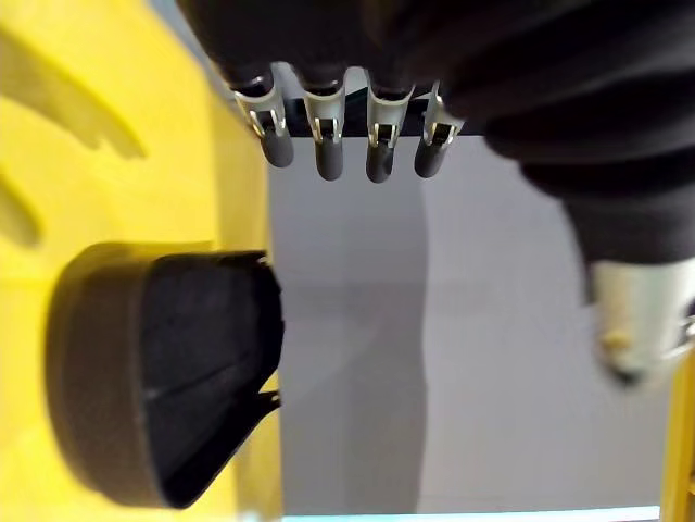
Query: Relative to the camera, is the spot at column 117, row 405 farther off than the spot at column 508, row 462? True or false?
Result: False
Query: I need to know: is the spot at column 403, row 288 nearer the camera than the spot at column 460, row 42 is? True or false?
Result: False
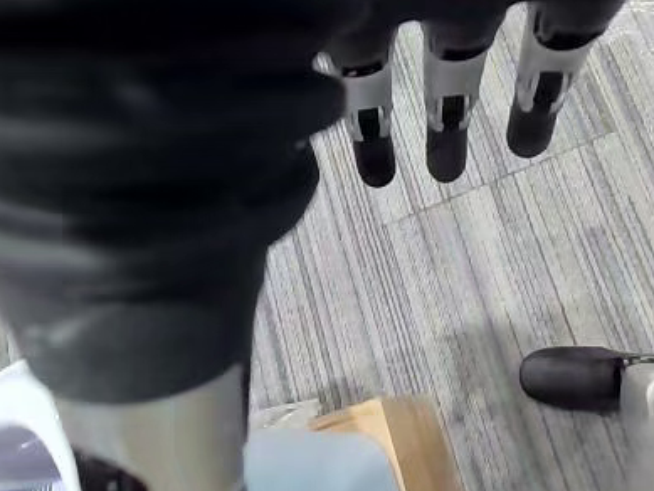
Query: Relative to the camera, is the spot at column 491, row 471 farther off than the spot at column 463, row 17? True or false?
Result: True
Query: I need to know: is the spot at column 385, row 81 nearer the camera than the spot at column 352, row 276 is? True or false?
Result: True
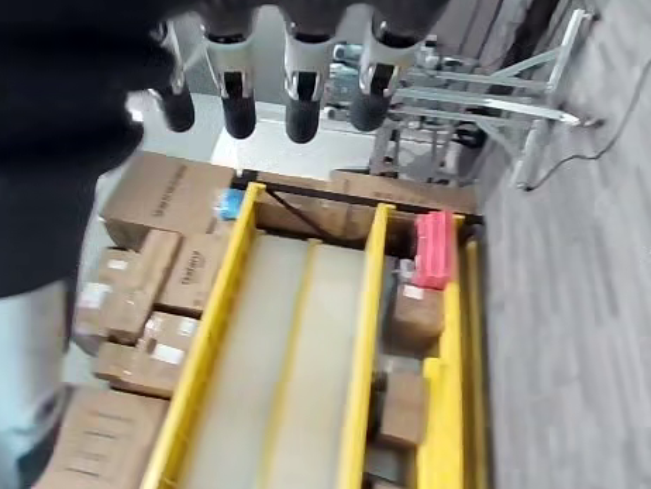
Query: Relative to the camera, is the spot at column 571, row 171 farther off than the spot at column 85, row 488? True or false?
Result: True
Query: I need to know: is the spot at column 603, row 237 nearer the camera than the spot at column 352, row 395 is? True or false?
Result: True
